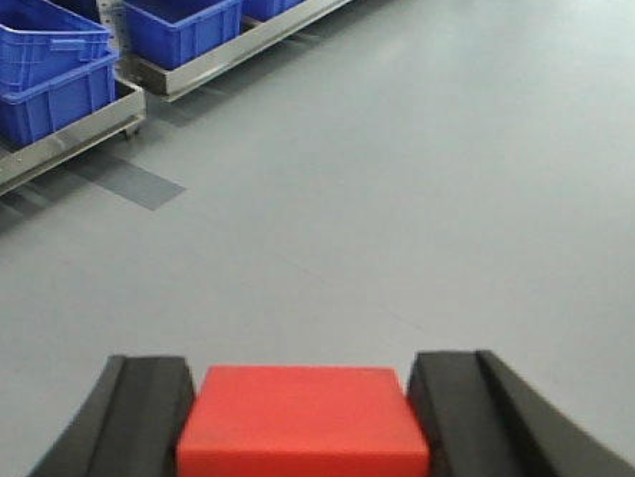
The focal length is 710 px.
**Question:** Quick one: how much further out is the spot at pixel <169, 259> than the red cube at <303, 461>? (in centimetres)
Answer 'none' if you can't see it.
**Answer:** 166

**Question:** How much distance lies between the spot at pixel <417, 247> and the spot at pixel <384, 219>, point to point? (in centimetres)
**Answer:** 13

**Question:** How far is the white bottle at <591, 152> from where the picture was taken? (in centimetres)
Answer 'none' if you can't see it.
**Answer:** none

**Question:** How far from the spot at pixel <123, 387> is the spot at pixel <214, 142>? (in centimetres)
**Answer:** 216

